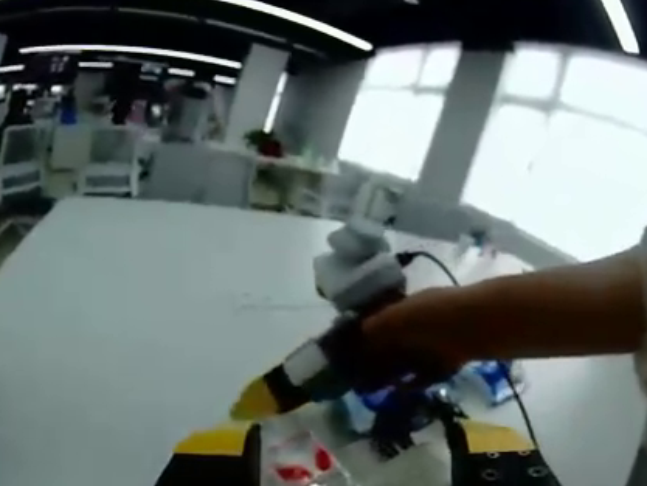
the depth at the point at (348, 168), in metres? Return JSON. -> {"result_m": 3.18}
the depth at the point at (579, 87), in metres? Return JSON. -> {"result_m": 1.87}
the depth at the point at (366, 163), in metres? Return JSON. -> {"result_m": 4.13}
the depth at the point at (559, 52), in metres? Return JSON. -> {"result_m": 1.99}
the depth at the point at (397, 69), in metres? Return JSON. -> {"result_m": 3.80}
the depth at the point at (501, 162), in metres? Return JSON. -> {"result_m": 2.54}
